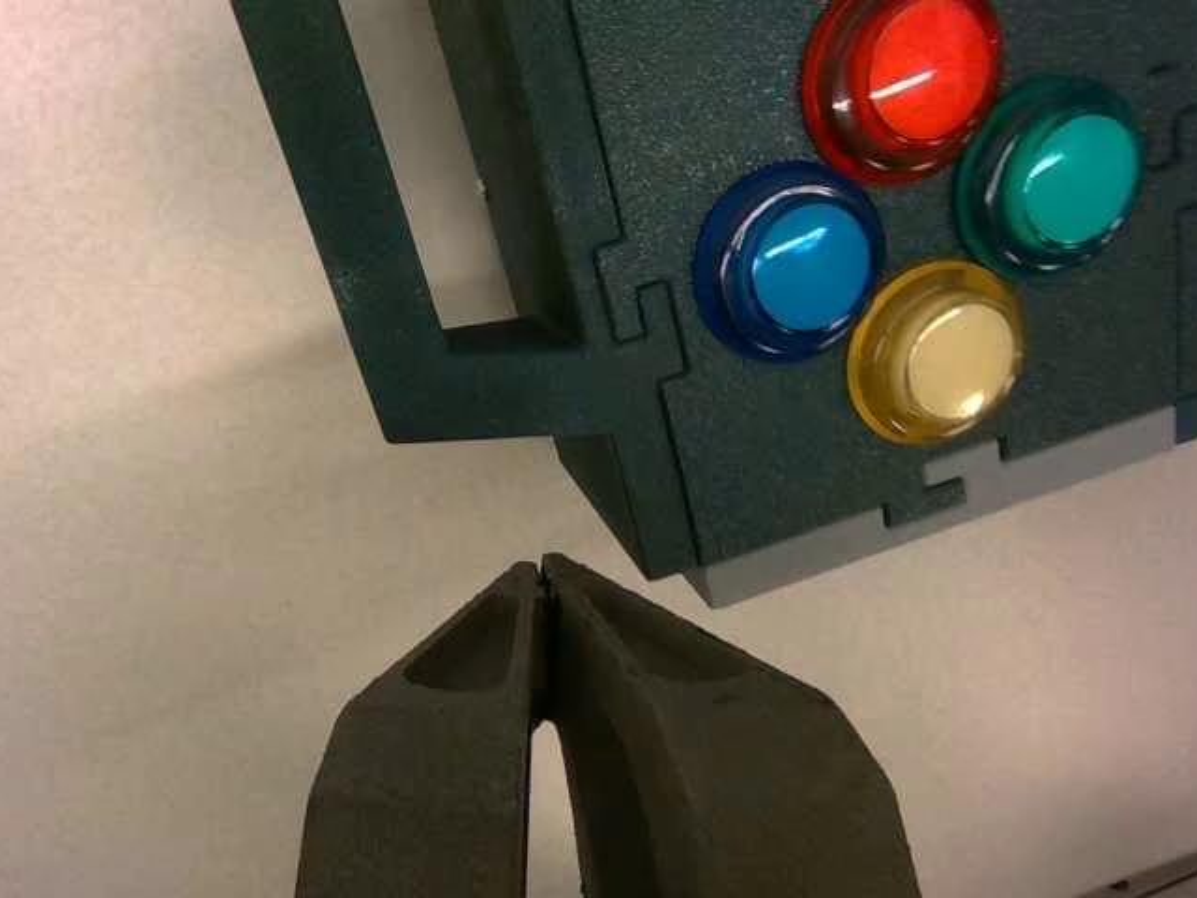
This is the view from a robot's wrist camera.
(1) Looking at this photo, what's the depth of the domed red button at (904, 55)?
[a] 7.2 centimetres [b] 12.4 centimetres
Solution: [b] 12.4 centimetres
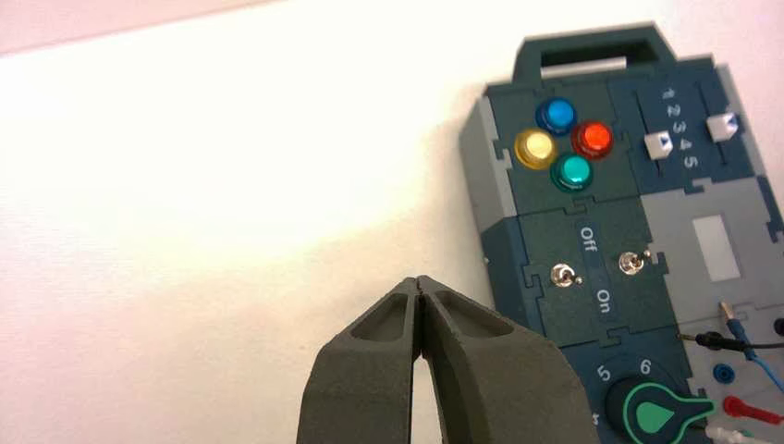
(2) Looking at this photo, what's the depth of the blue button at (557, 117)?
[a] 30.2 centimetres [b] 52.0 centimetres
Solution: [a] 30.2 centimetres
